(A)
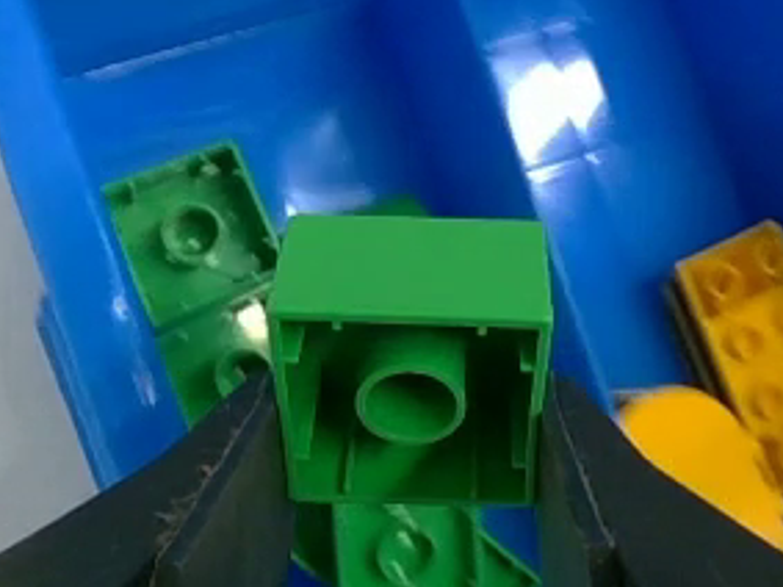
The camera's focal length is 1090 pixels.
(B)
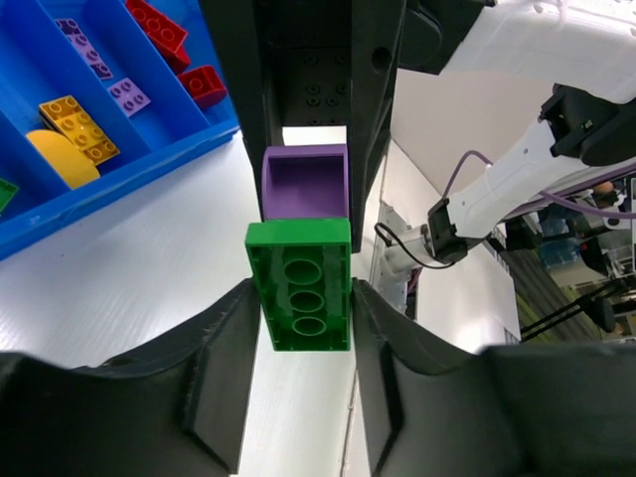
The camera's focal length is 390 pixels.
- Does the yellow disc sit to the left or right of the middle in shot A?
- Right
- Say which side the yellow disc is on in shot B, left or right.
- Left
